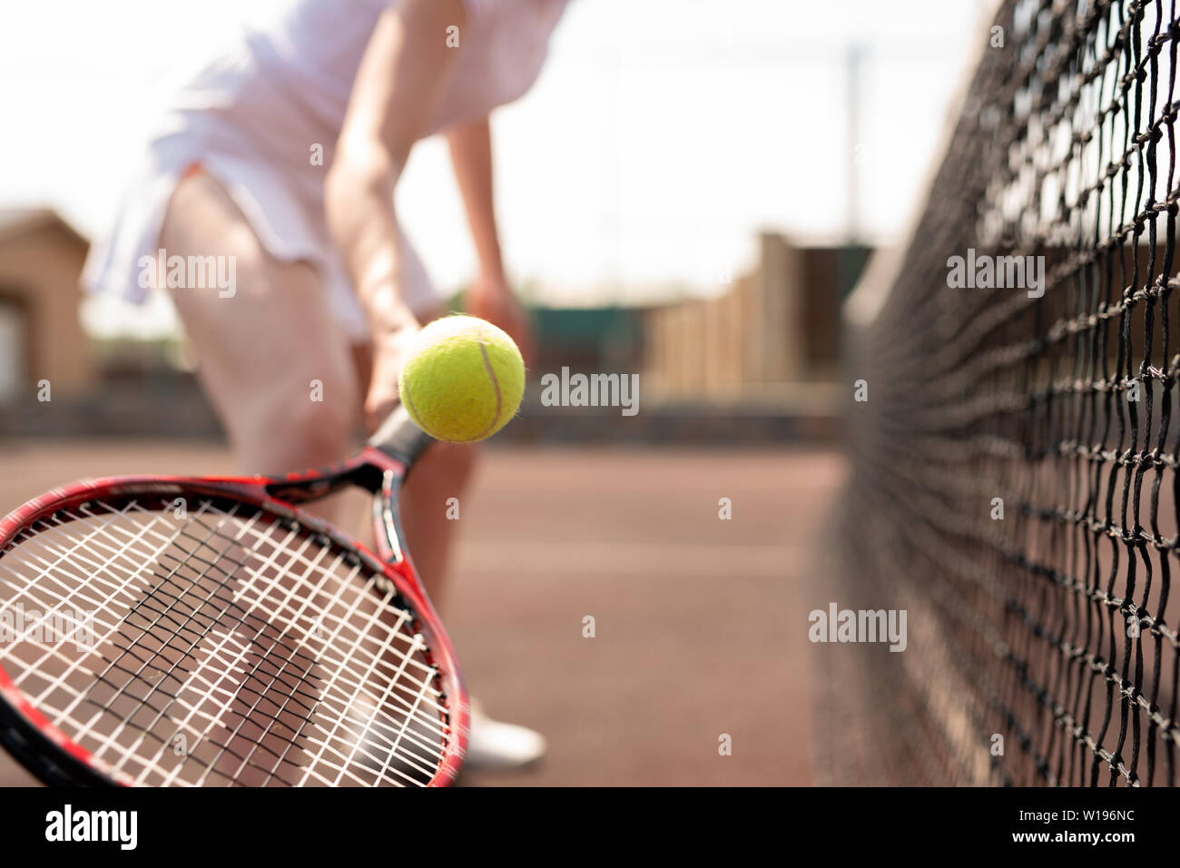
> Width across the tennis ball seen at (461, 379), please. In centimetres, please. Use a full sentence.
The physical width of the tennis ball seen at (461, 379) comes out to 6.7 centimetres.
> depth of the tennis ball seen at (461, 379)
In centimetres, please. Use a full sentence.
From where the picture was taken, the tennis ball seen at (461, 379) is about 91.1 centimetres away.
